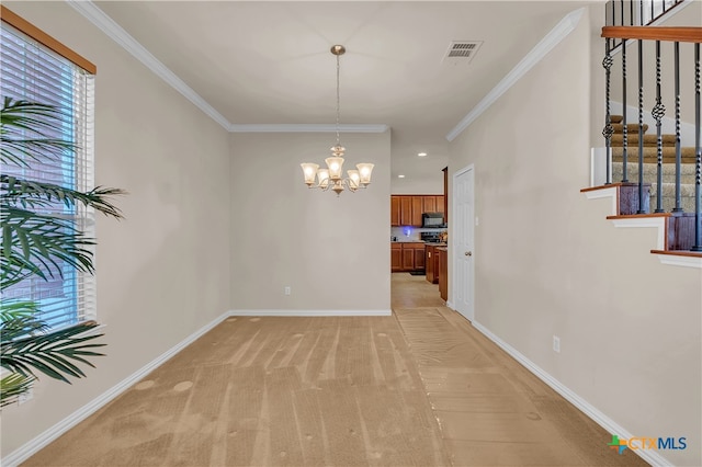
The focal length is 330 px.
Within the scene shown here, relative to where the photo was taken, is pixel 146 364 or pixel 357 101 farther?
pixel 357 101

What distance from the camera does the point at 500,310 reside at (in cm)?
332

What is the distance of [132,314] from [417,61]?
3101mm

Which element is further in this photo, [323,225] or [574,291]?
[323,225]

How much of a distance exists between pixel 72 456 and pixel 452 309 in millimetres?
4262

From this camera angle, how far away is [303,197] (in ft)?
14.8

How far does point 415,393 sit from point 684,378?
149cm

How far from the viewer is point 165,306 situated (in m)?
3.02

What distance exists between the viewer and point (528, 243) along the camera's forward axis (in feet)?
9.29

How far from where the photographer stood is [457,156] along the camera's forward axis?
15.3 ft

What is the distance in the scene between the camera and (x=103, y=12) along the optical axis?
2.18 metres

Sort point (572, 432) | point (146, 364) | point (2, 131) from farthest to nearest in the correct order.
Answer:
point (146, 364) > point (572, 432) > point (2, 131)

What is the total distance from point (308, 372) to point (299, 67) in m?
2.64

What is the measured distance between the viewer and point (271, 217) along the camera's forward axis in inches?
178

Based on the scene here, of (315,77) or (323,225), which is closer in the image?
(315,77)

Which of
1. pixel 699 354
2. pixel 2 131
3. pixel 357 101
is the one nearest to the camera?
pixel 2 131

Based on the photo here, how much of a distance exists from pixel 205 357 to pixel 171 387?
567 millimetres

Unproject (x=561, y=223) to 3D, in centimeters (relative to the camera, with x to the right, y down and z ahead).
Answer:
(154, -8, 240)

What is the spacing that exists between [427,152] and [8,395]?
594cm

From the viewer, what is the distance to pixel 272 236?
453cm

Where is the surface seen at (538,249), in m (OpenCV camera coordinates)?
(1.53, 0.13, 2.69)

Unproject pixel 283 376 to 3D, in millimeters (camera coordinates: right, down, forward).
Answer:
(-554, 1175, 2689)

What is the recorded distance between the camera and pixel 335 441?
189 centimetres
